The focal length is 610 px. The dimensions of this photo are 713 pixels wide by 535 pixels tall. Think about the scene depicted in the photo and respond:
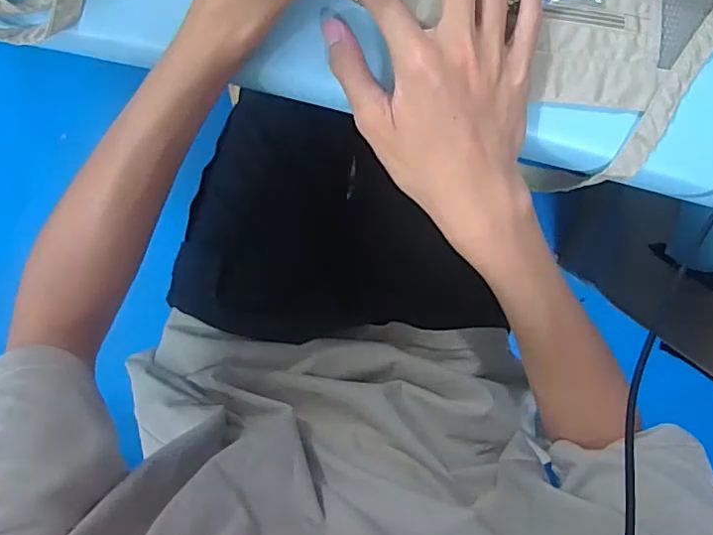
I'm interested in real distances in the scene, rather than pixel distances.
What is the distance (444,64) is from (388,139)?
0.054m

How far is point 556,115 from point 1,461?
37.8 centimetres

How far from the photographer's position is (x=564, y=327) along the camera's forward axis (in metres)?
0.378

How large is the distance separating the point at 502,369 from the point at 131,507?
0.359m

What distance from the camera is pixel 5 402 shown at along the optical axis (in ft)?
0.989

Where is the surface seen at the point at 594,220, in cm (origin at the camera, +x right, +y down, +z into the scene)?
(39.0, -7.1, 94.4)

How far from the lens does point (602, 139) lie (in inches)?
14.19

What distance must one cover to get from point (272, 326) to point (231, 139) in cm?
18.1

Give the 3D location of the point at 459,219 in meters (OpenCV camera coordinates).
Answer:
(0.059, -0.027, 0.344)

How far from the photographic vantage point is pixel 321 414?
49.5 cm

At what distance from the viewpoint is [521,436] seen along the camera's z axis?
1.768ft

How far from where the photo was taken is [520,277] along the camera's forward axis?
354mm

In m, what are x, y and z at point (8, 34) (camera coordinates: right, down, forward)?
(-0.221, -0.141, 0.317)

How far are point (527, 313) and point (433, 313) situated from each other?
0.197m

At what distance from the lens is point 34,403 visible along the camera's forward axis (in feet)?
0.999

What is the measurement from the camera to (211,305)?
0.525m

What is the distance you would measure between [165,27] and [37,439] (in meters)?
0.257

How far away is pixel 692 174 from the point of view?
36.8cm
